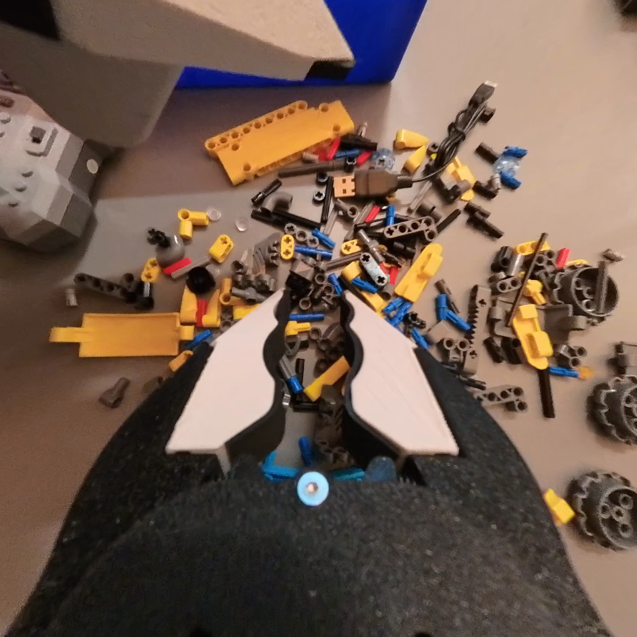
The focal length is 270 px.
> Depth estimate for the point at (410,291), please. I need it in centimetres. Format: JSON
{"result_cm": 16}
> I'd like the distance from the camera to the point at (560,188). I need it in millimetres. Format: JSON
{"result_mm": 185}
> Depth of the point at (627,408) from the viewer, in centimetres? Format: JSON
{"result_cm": 15}
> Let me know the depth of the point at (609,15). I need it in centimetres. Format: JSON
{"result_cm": 21}
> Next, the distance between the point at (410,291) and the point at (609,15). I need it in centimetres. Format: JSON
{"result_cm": 29}
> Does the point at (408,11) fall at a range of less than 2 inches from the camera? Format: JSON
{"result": false}
